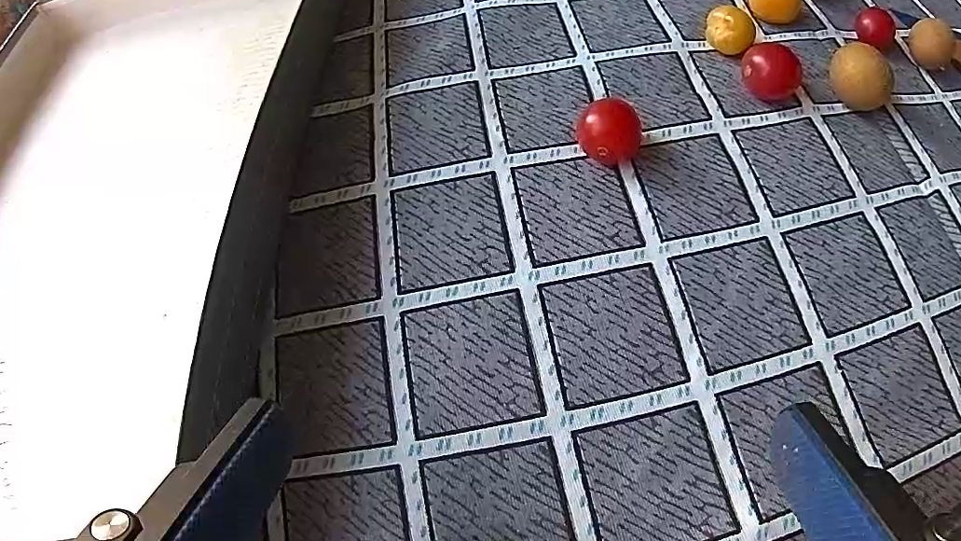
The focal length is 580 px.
How much jaw opening does the red tomato at (607,129) require? (Unit: cm) 2.1 cm.
What depth does the camera see the yellow cherry tomato at (726,28) at? (Unit: cm) 20.1 cm.
